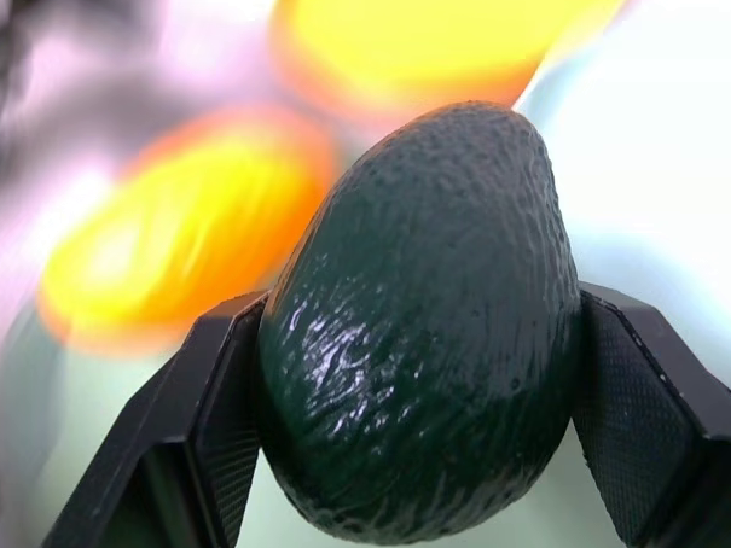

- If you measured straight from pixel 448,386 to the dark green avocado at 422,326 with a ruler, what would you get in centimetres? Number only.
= 0.9
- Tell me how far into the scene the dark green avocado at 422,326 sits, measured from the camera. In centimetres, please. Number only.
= 6.4
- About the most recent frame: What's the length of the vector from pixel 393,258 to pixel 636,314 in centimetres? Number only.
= 4.0
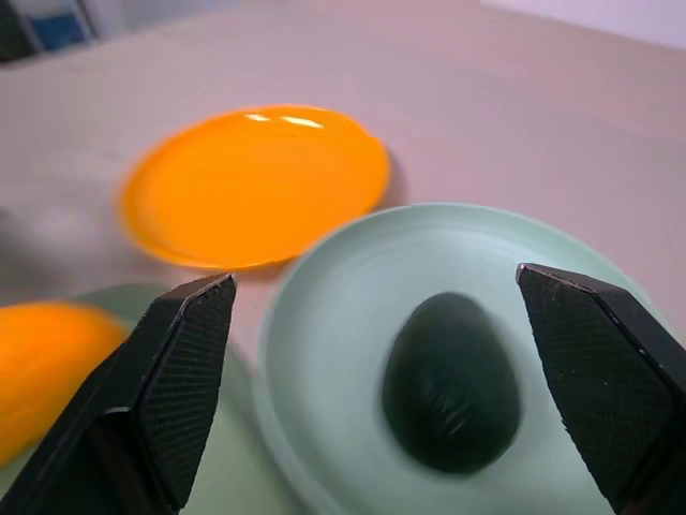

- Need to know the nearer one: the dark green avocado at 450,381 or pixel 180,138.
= dark green avocado at 450,381
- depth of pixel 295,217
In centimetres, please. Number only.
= 29.3
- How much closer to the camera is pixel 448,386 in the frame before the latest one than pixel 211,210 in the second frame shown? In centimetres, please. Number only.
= 24.5
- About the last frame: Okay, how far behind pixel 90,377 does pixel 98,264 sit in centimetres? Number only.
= 21.5
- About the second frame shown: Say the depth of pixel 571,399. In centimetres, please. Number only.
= 8.0
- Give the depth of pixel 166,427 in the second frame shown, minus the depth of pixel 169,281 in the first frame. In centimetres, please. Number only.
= -9.8
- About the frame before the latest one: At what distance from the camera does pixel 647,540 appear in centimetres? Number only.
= 6.5
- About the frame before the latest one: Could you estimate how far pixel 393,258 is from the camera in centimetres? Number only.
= 6.8
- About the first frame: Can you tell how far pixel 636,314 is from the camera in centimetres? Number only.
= 7.4
